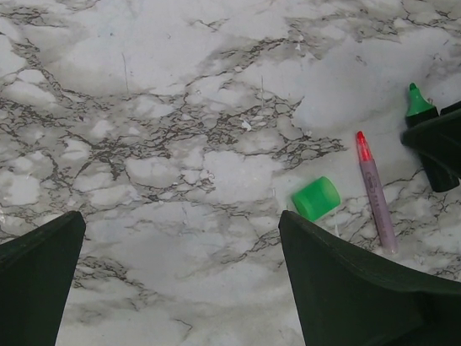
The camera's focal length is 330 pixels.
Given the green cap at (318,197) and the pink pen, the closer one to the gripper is the green cap.
